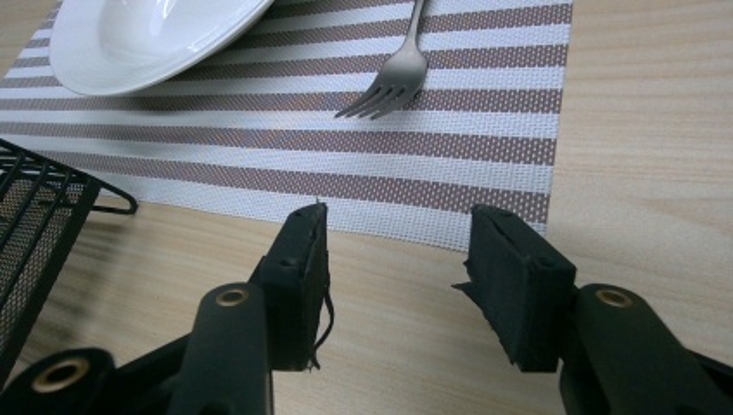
**Question:** Depth to the point at (x=125, y=308), please. Tell me briefly.
**Answer:** It's about 0.18 m away.

**Question:** Is it the point at (x=478, y=185) or the point at (x=585, y=248) that's closer to the camera? Tell me briefly.
**Answer:** The point at (x=585, y=248) is closest.

**Question:** Which is at less depth: the point at (x=472, y=101) or the point at (x=139, y=367)? Tell me briefly.
**Answer:** I'd say the point at (x=139, y=367).

**Question:** From where this photo was taken, how far away is the point at (x=130, y=156)? Tell me briefly.
**Answer:** It's roughly 0.23 m from the lens.

**Question:** How far are the point at (x=139, y=367) and the point at (x=585, y=248) from each other? Tell me briefly.
**Answer:** My estimate is 0.13 m.

